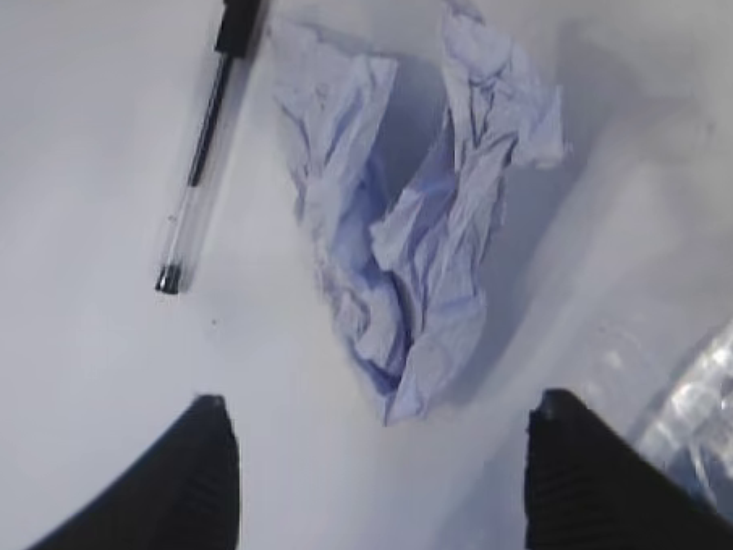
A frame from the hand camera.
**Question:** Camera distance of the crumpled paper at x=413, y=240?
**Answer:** approx. 0.224 m

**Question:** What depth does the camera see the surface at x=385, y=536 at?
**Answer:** approx. 0.274 m

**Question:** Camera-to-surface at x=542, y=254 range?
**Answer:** approx. 0.262 m

